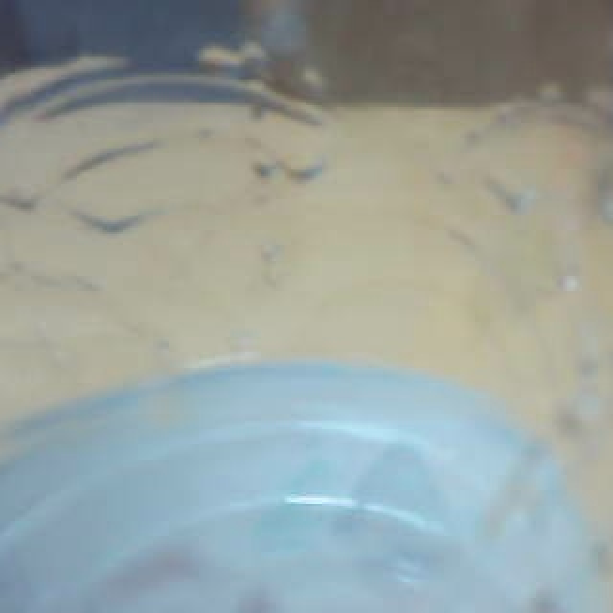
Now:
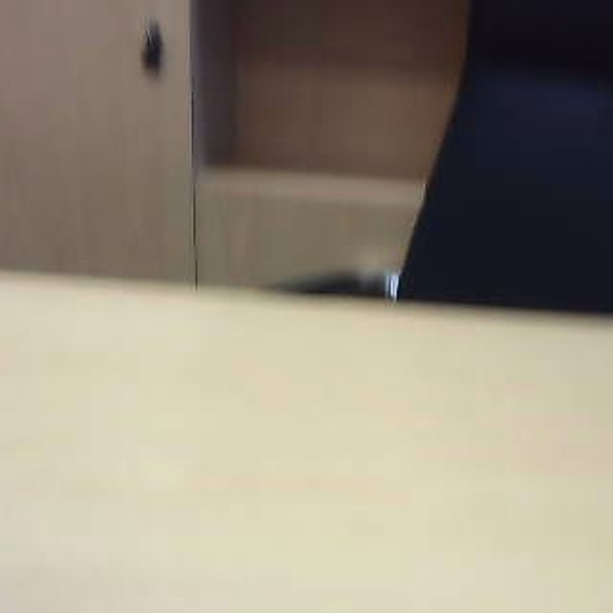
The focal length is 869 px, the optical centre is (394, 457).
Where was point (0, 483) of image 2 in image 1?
[551, 413]
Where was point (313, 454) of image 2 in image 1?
out of view
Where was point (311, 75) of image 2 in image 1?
out of view
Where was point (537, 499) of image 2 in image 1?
out of view
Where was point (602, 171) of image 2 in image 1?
out of view
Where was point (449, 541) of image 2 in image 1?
out of view
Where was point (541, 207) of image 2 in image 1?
out of view
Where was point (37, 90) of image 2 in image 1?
out of view
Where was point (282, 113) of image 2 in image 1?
out of view
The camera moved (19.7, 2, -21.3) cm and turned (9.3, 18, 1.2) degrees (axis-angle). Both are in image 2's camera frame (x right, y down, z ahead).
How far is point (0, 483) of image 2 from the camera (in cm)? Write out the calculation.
Same point in image 1: (551, 413)
Lens distortion: small
With the camera's turn undone = (551, 413) rotated by (-9.3, -18, -1.2) degrees = (276, 555)
Shift in x = 276 - 0 = 276 px
Pixels from centre = 276 - 394 = -118 px
Depth = (focal length * move right - pixels from centre * move ahead) / shift = (869 * 19.7 - (-118) * (-21.3)) / 276 = (17119.3 - 2513.4) / 276 = 14605.9 / 276 = 52.9 cm
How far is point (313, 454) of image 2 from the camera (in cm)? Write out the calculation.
Same point in image 1: out of view, so can't triangulate
Estimated depth ≈ 59.6 cm
